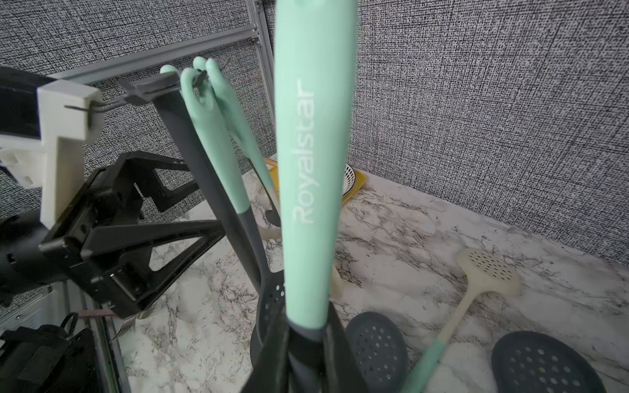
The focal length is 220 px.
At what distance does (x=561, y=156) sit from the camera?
0.405m

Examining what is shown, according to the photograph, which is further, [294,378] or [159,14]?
[159,14]

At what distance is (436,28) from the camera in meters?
0.439

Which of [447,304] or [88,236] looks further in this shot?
[447,304]

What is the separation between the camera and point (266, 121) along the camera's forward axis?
2.974ft

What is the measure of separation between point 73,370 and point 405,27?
88.4 cm

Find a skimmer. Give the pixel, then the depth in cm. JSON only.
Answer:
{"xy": [313, 153], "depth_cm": 4.6}

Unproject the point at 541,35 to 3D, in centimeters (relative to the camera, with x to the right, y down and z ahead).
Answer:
(37.8, -23.2, 35.3)

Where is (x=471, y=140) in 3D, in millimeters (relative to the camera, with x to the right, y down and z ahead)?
(373, -105, 497)

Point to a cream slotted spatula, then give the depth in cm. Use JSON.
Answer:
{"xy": [486, 269], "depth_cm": 40.0}

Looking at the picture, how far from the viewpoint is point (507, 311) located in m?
0.380

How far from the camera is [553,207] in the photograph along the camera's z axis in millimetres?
445

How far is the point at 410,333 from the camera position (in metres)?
0.377

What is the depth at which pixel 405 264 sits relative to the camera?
0.468m

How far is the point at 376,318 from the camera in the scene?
35.6 cm

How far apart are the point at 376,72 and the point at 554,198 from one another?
17.85 inches

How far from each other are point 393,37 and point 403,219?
1.316 feet

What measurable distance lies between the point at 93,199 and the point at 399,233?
1.760 feet

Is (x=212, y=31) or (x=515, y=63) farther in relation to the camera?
(x=212, y=31)
